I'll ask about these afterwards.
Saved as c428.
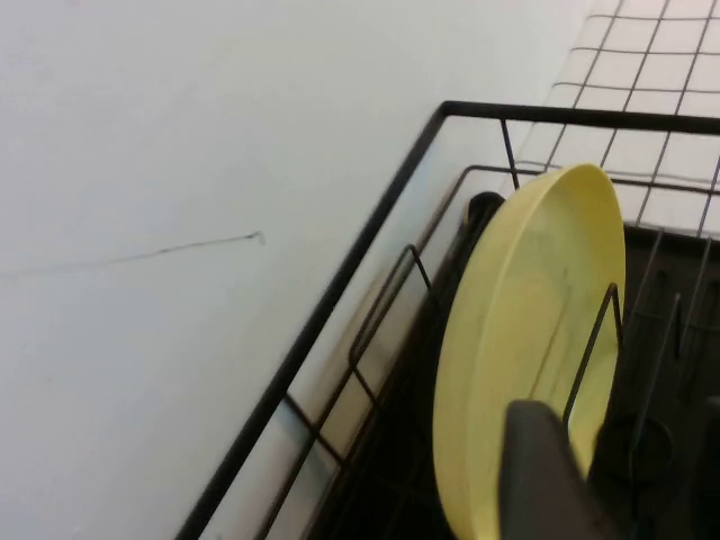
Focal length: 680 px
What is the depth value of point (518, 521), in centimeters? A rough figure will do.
8
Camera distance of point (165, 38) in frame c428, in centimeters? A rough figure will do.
26
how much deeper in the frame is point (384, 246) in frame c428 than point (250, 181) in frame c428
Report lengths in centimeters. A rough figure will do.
13
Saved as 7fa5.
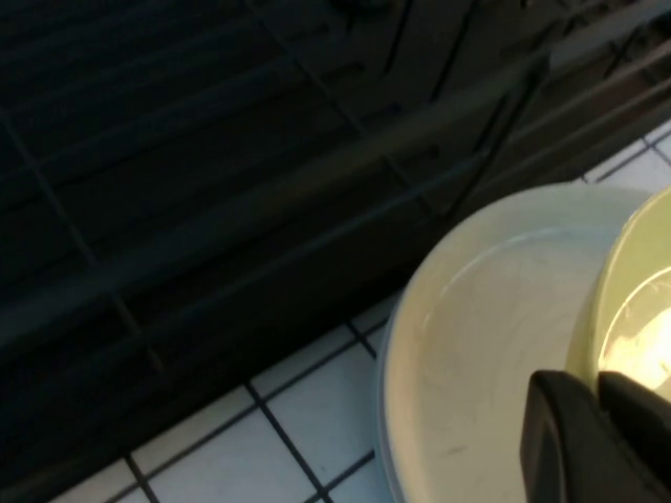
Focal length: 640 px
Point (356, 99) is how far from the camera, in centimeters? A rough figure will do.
39
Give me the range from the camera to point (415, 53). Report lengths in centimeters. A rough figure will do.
42
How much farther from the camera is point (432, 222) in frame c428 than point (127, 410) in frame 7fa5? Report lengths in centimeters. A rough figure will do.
24
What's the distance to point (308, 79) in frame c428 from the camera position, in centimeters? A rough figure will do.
35
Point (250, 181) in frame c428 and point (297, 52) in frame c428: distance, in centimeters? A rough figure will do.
7
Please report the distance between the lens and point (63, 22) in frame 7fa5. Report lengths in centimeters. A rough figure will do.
38
